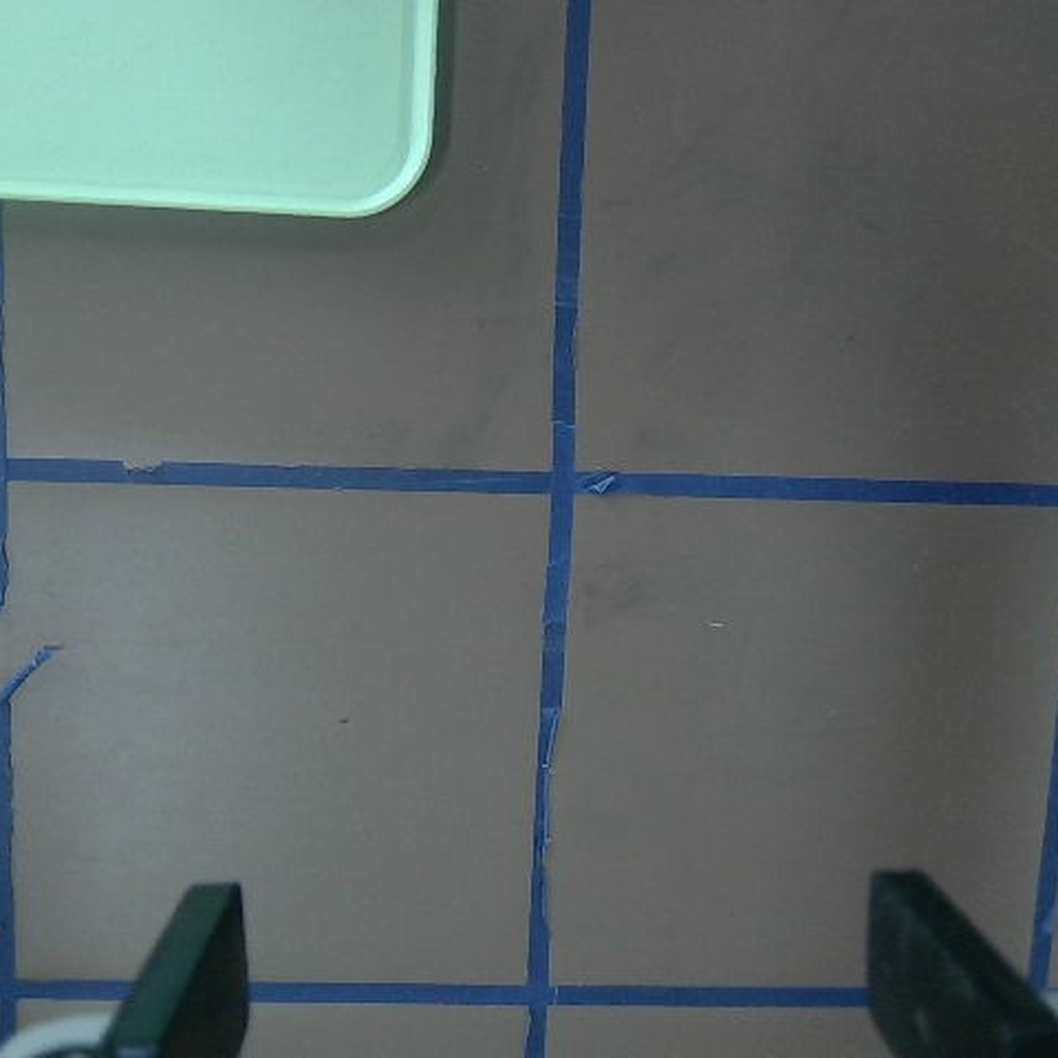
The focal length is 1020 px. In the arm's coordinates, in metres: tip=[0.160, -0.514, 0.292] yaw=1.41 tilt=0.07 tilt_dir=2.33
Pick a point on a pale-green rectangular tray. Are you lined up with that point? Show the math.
Pale-green rectangular tray: at (197, 104)
Spot straight below the gripper: (481, 629)
Gap right in the picture ≈ -0.111 m
Gap up in the picture ≈ 0.223 m
Picture right, in the arm's axes = (cos(yaw), sin(yaw)) = (cos(1.41), sin(1.41)) = (0.160, 0.987)
Picture up, in the arm's axes = (-sin(yaw), cos(yaw)) = (-0.987, 0.160)
Move = gap right × picture right + gap up × picture up = -0.111 × (0.160, 0.987) + 0.223 × (-0.987, 0.160) = (-0.238, -0.074) m
Goal = tip + move = (0.160, -0.514) + (-0.238, -0.074) = (-0.078, -0.588) m
Length of the move = √((-0.238)² + (-0.074)²) = 0.249 m
Lined up (within 0.02 m)? 0.249 ≥ 0.02, so no
